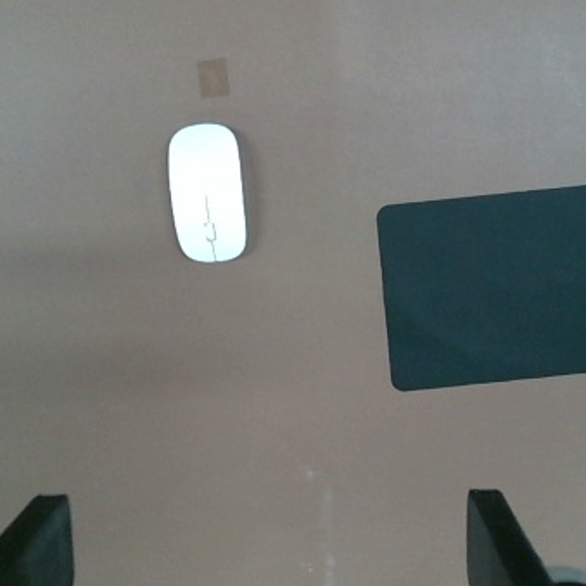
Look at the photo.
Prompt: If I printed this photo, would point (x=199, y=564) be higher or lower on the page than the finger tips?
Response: Lower

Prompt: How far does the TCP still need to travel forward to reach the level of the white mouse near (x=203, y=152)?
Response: Approx. 0.395 m

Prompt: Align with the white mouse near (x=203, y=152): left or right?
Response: Left

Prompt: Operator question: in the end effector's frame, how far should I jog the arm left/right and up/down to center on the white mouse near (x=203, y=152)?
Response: Left: 0.082 m, up: 0.108 m

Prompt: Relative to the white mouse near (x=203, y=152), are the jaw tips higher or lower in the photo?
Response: Lower

